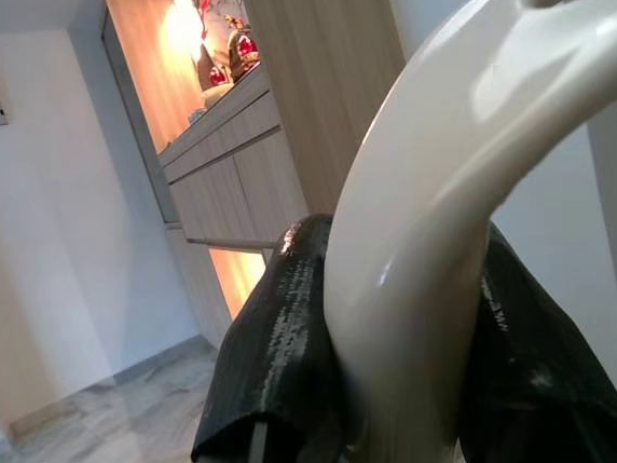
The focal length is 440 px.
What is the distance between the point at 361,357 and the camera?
0.06 metres

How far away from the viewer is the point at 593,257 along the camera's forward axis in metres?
0.95

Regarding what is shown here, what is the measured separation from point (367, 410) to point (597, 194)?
41.04 inches

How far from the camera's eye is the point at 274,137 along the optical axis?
109.6cm

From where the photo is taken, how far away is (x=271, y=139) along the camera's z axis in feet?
3.67

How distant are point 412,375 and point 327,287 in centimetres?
1.7

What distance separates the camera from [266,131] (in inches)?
44.56

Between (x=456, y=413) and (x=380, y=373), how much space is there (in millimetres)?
16

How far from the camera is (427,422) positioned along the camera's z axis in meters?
0.07

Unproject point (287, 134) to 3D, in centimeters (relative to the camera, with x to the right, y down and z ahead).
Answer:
(-5.0, -23.4, 103.7)

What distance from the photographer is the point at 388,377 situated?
60mm

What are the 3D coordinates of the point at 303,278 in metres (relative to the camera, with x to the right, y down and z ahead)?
(-0.001, 0.007, 0.067)

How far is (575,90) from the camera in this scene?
58 millimetres

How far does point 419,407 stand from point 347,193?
0.106ft

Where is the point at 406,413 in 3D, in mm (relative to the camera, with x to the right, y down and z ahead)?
(14, 26, 63)

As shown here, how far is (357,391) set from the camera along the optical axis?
0.204ft
